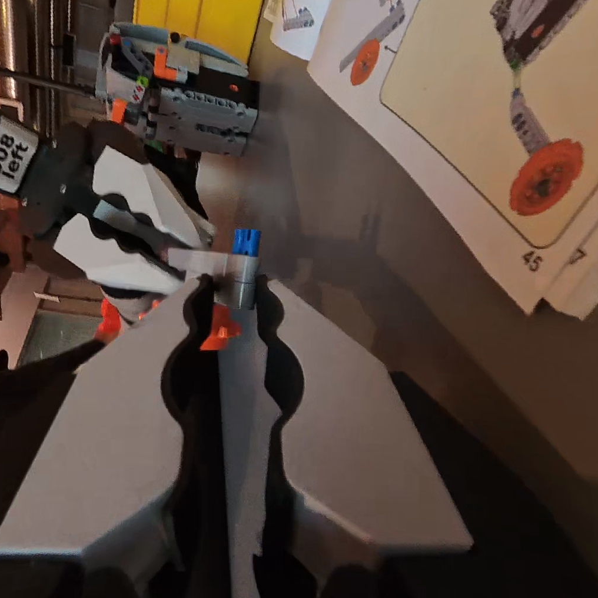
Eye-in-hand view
**What is the depth value of pixel (283, 262)?
A. 41.7 cm
B. 70.6 cm
C. 24.6 cm
D. 119.7 cm**
C

**Who is nearer to the camera, pixel (41, 218) or pixel (558, 139)?
A. pixel (558, 139)
B. pixel (41, 218)**
A

**What's the distance from my viewpoint to pixel (202, 492)?
A. 10.6 cm
B. 6.5 cm
C. 17.3 cm
D. 28.4 cm**
D

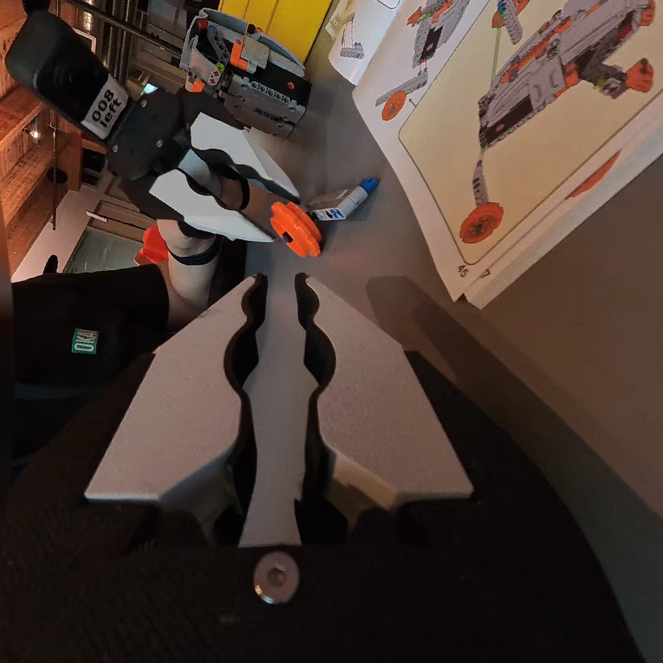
**What is the depth value of pixel (658, 172)?
A. 1.9 cm
B. 8.4 cm
C. 17.9 cm
D. 4.0 cm**
B

**Who is nearer to the camera, pixel (247, 141) or pixel (67, 437)?
A. pixel (247, 141)
B. pixel (67, 437)**
B

**What's the distance from my viewpoint to pixel (559, 423)?
A. 14.1 cm
B. 9.1 cm**
B

